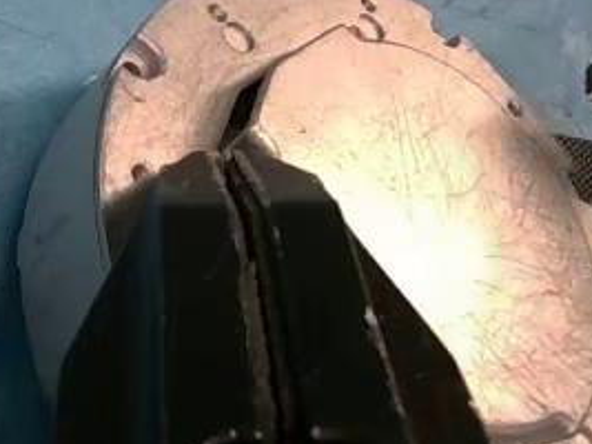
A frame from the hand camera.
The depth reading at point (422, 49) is 5.8 in.
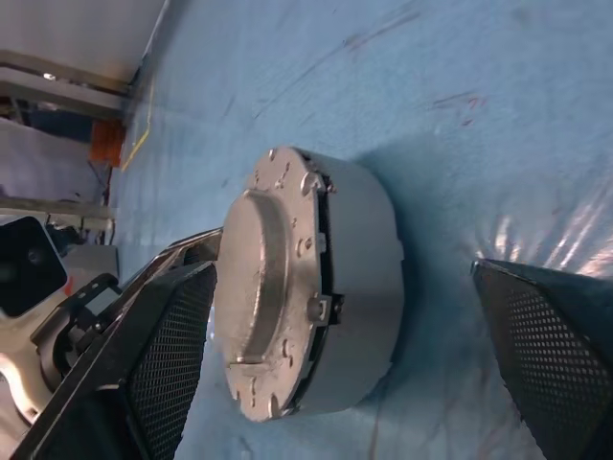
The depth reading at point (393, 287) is 4.2 in.
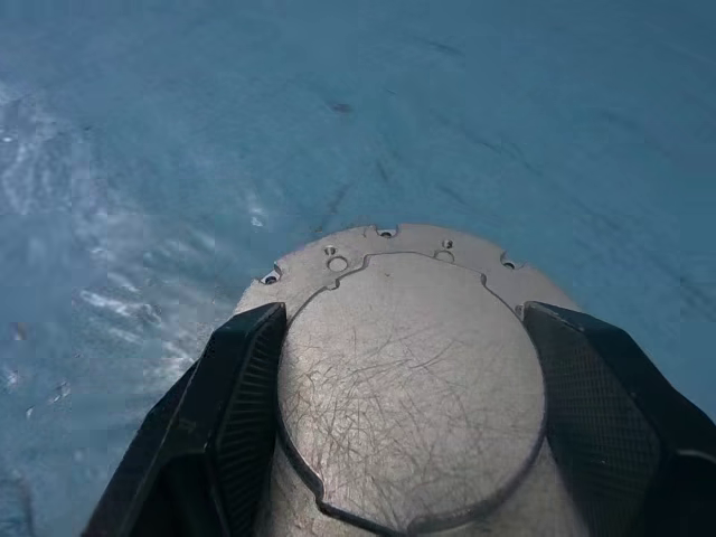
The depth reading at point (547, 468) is 3.1 in.
